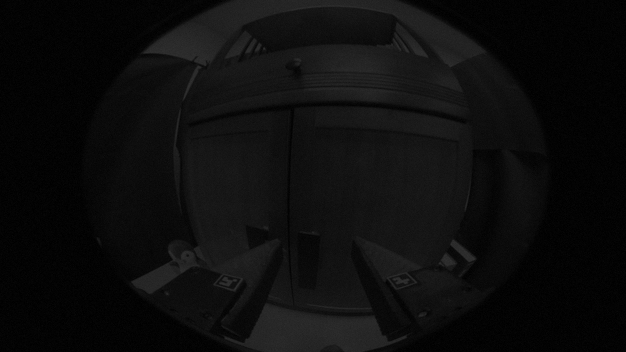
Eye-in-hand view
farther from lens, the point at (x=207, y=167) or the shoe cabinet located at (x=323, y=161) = The point at (x=207, y=167).
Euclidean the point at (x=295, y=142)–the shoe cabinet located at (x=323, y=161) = 5 centimetres.
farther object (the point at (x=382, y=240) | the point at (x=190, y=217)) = The point at (x=190, y=217).
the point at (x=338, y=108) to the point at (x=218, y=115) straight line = 20 centimetres.
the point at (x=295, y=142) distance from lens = 20 centimetres.
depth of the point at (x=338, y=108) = 18 centimetres.
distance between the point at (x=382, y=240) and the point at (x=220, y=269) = 20 centimetres.
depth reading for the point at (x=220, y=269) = 8 centimetres.
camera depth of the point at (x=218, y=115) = 22 centimetres.
